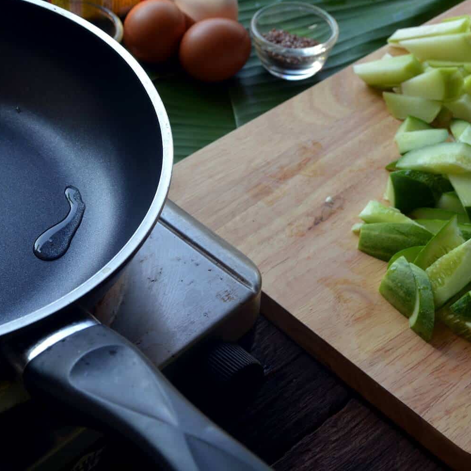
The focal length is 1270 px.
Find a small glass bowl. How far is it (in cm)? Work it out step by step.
Pixel: (297, 27)
Edges: (252, 35), (336, 41)
Size in pixels = √((336 - 252)² + (41 - 35)²) = 84 px
Physical size ≈ 6.0 cm
Distance = focal length × physical size / size in pixels = 1270 × 6.0 / 84 = 90.7 cm
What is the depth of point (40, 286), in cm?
64.0
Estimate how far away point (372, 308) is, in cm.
72.5
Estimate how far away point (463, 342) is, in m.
0.710
